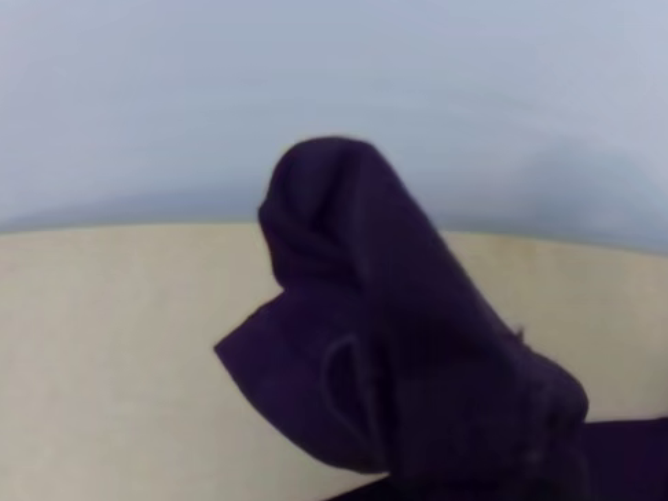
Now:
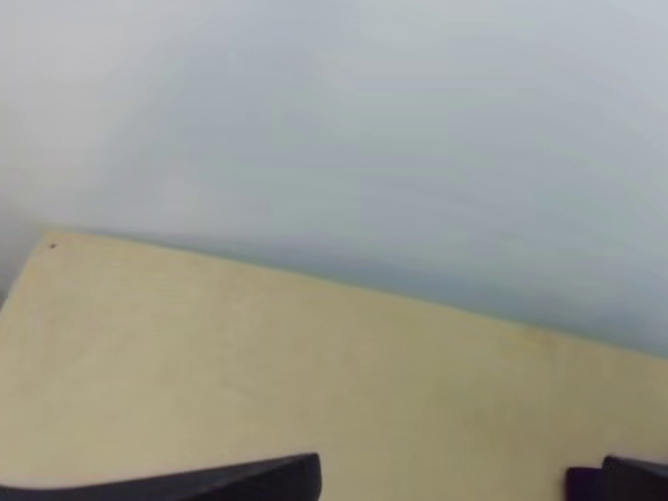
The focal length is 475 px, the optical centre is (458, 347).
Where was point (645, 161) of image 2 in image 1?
[636, 11]
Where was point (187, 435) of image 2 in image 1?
[88, 476]
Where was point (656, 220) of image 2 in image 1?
[651, 88]
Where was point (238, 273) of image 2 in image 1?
[117, 240]
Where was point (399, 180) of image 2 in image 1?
[298, 71]
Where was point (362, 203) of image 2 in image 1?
[253, 112]
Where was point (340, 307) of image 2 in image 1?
[250, 255]
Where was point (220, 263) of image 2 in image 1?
[95, 233]
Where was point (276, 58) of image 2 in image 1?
out of view
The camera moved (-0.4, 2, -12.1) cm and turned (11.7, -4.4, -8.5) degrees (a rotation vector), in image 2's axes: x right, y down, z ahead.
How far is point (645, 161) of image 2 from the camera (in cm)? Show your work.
Same point in image 1: (636, 11)
Lens distortion: too large to triangulate
Estimated depth ≈ 39.8 cm
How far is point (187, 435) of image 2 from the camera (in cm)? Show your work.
Same point in image 1: (88, 476)
Lens distortion: too large to triangulate
Estimated depth ≈ 34.6 cm
